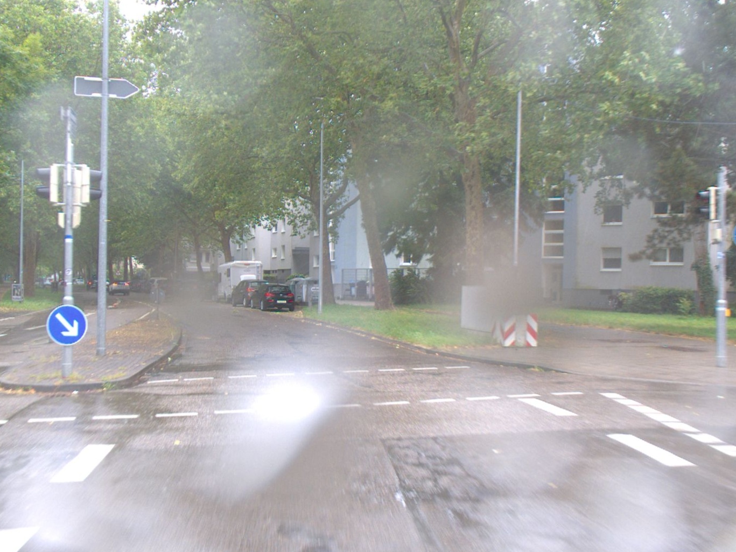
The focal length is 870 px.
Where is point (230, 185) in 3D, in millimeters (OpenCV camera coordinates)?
(-7170, -4487, 45207)

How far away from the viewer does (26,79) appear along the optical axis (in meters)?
28.0

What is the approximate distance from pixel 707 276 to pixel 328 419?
39.5 meters

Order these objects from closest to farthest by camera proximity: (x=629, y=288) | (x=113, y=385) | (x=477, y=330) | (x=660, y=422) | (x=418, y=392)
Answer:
(x=660, y=422) → (x=418, y=392) → (x=113, y=385) → (x=477, y=330) → (x=629, y=288)

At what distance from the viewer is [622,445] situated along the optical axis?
8.25 m

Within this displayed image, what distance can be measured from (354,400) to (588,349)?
29.3ft

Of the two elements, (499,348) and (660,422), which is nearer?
(660,422)

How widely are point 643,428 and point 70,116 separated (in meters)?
53.8

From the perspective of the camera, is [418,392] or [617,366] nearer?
[418,392]

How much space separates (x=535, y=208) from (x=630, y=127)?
26388 mm

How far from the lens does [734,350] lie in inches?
745

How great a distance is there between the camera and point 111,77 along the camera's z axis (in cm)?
1749

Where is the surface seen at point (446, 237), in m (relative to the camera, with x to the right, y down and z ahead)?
(4.20, -1.95, 46.66)

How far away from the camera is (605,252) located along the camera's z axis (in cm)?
5541

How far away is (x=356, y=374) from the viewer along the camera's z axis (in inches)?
584

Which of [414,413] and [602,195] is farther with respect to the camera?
[602,195]

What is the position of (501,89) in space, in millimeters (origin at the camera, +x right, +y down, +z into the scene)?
(3307, -4410, 21685)

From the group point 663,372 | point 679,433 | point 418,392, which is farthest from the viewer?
point 663,372

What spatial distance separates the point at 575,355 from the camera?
57.2ft

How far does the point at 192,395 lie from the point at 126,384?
204cm

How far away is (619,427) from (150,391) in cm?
754

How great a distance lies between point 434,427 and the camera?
30.2 feet

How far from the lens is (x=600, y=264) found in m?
55.3
